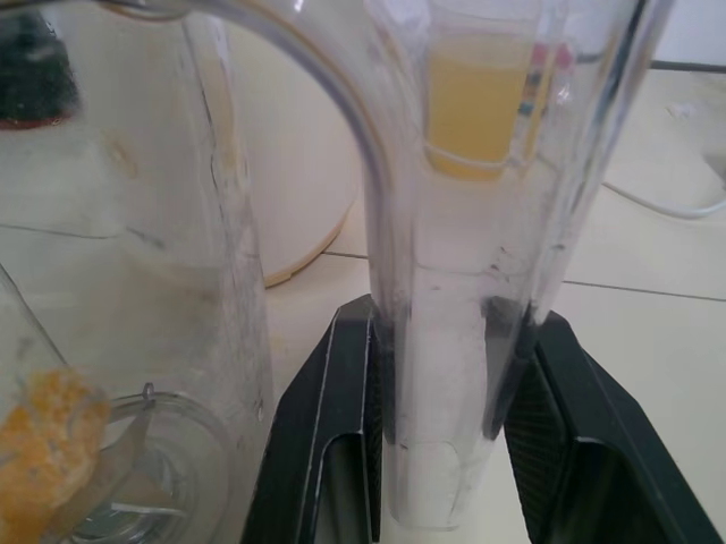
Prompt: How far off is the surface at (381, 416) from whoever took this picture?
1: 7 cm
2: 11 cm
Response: 1: 7 cm

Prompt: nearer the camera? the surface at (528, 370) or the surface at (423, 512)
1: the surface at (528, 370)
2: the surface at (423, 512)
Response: 1: the surface at (528, 370)

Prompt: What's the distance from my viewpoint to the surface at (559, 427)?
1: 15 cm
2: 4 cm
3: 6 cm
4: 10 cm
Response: 3: 6 cm

